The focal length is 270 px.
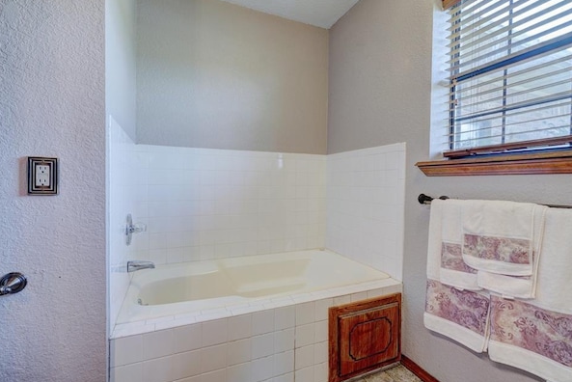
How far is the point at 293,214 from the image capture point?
2.51m

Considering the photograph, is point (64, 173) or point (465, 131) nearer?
point (64, 173)

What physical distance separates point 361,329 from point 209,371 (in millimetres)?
853

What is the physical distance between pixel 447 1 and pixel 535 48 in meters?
0.61

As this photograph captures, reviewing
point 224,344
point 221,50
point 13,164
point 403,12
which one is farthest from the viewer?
point 221,50

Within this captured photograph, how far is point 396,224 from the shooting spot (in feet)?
5.87

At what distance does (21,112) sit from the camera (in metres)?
1.01

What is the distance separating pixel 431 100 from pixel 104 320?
196 centimetres

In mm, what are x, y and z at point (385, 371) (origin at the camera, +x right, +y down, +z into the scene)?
(626, 1133, 1655)

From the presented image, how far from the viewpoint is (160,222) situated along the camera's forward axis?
209 cm

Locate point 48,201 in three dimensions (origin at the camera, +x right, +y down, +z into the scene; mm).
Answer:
(-895, 38, 1044)

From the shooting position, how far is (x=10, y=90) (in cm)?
100

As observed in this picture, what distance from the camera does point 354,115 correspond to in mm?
2211

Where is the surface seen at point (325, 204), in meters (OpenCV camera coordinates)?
(0.40, 0.14, 2.63)

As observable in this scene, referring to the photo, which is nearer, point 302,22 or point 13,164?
point 13,164

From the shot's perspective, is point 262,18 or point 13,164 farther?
point 262,18

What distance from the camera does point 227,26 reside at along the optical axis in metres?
2.22

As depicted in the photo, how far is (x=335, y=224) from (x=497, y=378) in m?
1.49

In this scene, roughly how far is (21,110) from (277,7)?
1970 millimetres

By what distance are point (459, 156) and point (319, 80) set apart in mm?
1548

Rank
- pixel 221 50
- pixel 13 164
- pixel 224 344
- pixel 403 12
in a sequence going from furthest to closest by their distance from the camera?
pixel 221 50 > pixel 403 12 > pixel 224 344 > pixel 13 164

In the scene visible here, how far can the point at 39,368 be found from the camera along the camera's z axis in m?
1.05

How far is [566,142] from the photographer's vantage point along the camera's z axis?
105cm
